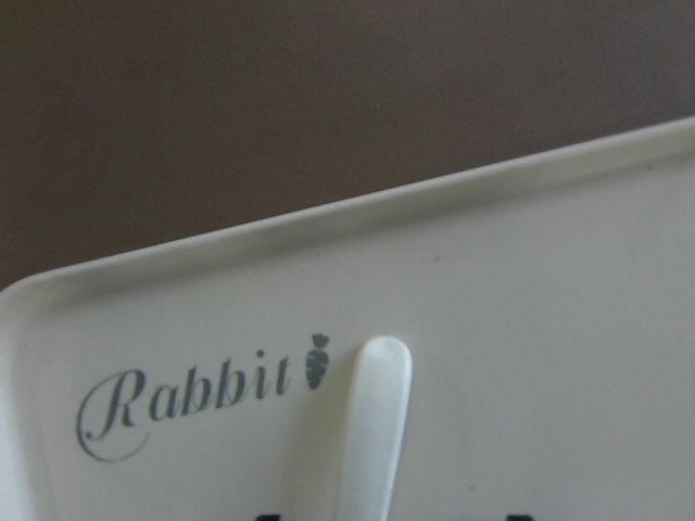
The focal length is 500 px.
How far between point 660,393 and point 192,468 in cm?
14.4

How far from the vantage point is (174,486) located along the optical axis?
0.160m

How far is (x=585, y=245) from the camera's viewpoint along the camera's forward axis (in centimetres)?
15.2

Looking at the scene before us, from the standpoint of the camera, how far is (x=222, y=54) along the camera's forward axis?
0.553 ft

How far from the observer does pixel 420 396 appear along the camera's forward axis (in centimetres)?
15.4

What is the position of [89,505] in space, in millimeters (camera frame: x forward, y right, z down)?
(162, -84, 80)

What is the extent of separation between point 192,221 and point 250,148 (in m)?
0.031

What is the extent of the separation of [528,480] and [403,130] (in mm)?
114

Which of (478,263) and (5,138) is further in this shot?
(5,138)

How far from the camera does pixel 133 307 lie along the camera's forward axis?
0.164 meters

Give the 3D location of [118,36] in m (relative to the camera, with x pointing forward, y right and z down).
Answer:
(0.173, -0.079, -0.077)

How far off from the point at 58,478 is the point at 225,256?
91 millimetres

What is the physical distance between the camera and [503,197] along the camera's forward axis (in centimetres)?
15.4

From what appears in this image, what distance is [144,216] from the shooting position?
16.8 centimetres

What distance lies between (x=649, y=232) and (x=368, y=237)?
0.084 meters

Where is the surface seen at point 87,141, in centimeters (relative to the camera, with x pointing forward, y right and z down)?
(17.2, -9.0, -4.0)

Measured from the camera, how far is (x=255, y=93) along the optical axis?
16.7cm

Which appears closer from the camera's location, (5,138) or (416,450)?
(416,450)

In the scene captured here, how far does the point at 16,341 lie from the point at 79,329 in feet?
0.067

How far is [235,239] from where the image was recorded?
15.7cm
